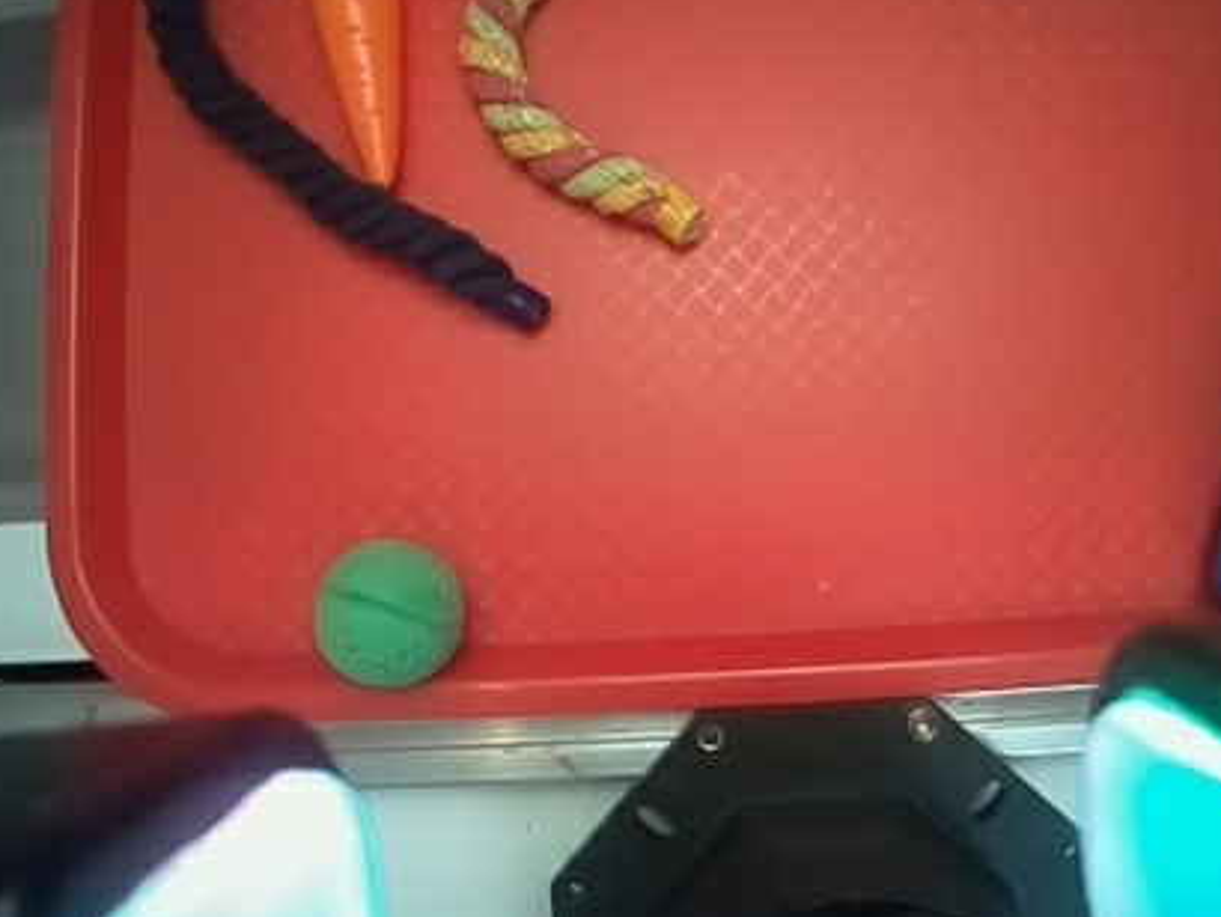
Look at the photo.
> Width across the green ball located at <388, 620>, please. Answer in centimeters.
4.0 centimeters
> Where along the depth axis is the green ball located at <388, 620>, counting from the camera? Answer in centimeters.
27.1 centimeters
